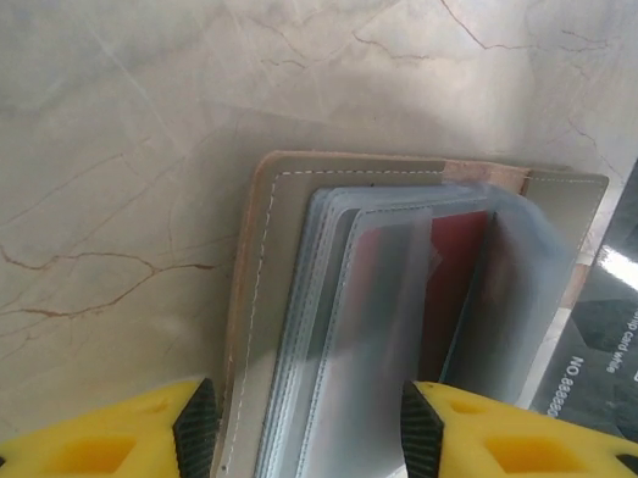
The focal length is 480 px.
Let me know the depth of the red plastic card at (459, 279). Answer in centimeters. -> Approximately 13.2 cm.
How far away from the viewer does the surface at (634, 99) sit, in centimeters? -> Depth: 18.9 cm.
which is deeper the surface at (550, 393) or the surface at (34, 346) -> the surface at (550, 393)
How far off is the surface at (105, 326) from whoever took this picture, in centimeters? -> Looks like 8.6 cm.
